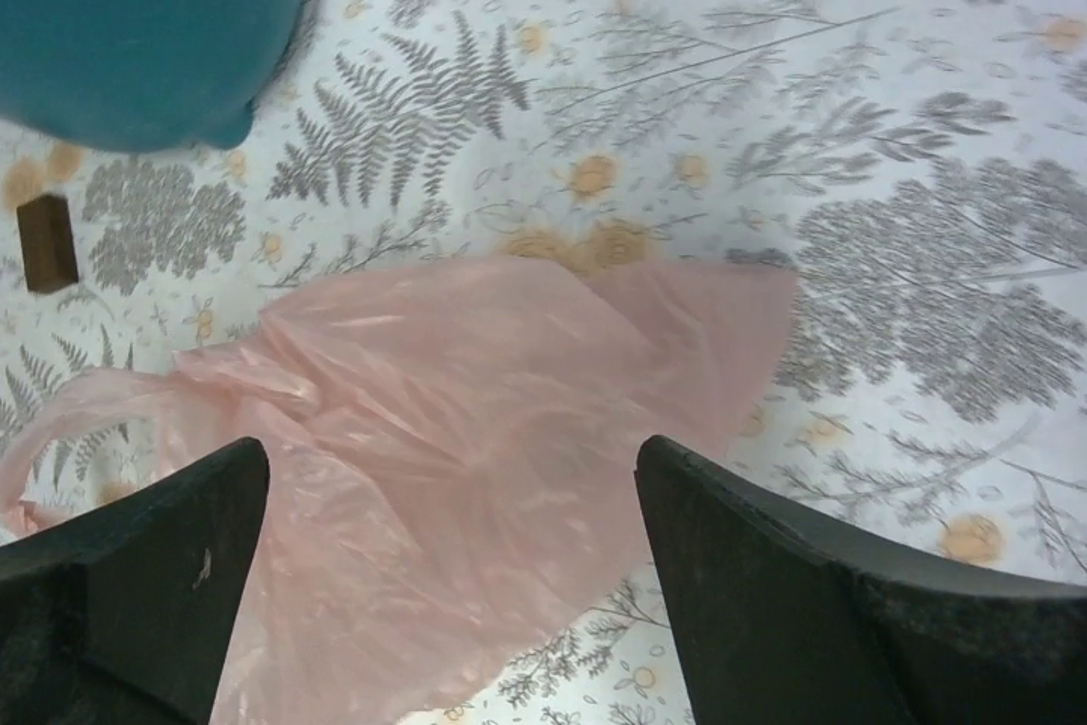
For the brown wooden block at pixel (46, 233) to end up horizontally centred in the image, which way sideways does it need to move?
right

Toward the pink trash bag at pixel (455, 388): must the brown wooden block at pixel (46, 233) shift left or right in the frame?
right

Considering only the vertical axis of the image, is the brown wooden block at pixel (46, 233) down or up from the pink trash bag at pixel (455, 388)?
up

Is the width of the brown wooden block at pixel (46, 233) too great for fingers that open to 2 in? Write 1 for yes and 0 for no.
0

